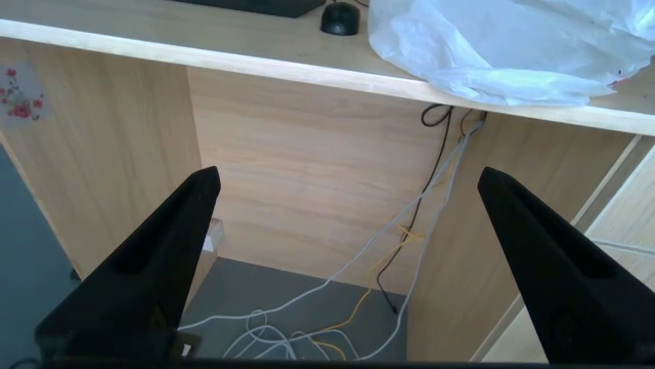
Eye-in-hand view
Operator: Give the depth of pixel (x=451, y=70) relative to the camera. In cm, please.
Robot: 27.7 cm.
Operator: Determine the distance from pixel (x=339, y=227) to pixel (x=127, y=123). In cm, please.
Robot: 59.4 cm.
Operator: Using depth, how far is pixel (x=451, y=70) from pixel (x=82, y=110) in cm?
Robot: 57.2 cm.
Operator: From the camera, how far is pixel (x=127, y=123) in cm?
Robot: 65.4 cm.
Operator: If I drew a straight line from pixel (x=358, y=54) to pixel (x=547, y=85), how long would it be in cm?
Robot: 17.5 cm.
Operator: What's the distance from my viewpoint to pixel (x=339, y=227) in cm?
Robot: 98.6 cm.
Operator: Looking at this photo, what's the depth of pixel (x=253, y=255) in cm?
Robot: 114.1 cm.
